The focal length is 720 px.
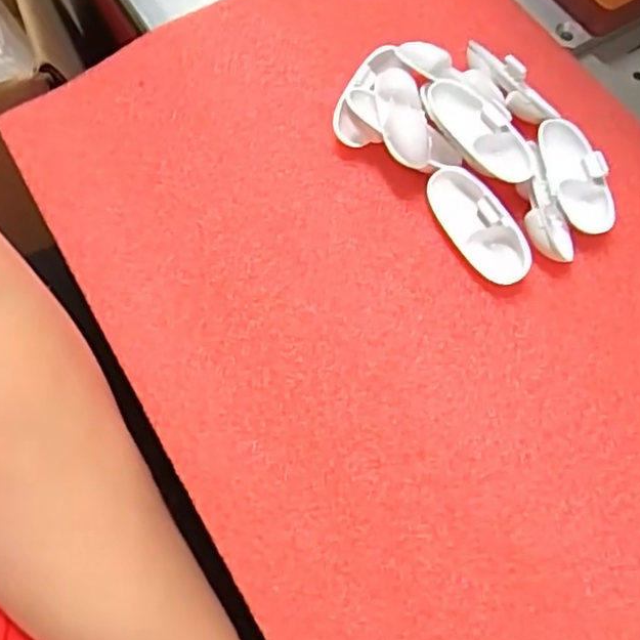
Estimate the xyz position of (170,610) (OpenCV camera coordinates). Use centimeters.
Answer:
(-5.7, 11.1, 28.7)

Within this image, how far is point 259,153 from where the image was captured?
0.330 m

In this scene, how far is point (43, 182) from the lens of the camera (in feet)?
1.120

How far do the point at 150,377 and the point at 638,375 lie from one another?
19.8 cm

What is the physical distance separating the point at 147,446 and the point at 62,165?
144mm

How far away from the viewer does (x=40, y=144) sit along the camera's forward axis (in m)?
0.349

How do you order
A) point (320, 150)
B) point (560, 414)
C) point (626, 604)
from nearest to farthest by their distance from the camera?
1. point (626, 604)
2. point (560, 414)
3. point (320, 150)

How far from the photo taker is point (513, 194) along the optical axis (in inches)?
12.06

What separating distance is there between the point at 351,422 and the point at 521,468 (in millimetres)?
66

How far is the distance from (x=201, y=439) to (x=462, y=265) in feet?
0.425

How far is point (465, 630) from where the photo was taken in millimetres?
258

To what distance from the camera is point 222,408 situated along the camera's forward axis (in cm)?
29.4

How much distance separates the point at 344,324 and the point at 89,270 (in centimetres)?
11.8

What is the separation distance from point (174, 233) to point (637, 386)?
20.5 centimetres

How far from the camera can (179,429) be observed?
11.62 inches

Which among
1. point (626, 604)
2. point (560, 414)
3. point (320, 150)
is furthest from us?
point (320, 150)

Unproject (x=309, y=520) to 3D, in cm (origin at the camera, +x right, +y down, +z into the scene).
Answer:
(-0.4, 7.5, 27.7)

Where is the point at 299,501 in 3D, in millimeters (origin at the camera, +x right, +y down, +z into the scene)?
(-8, 68, 280)

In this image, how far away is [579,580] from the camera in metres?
0.256

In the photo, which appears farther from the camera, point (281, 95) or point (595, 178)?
point (281, 95)

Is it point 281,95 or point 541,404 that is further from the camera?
point 281,95

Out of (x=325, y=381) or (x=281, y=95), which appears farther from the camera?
(x=281, y=95)

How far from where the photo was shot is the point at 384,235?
1.021 ft
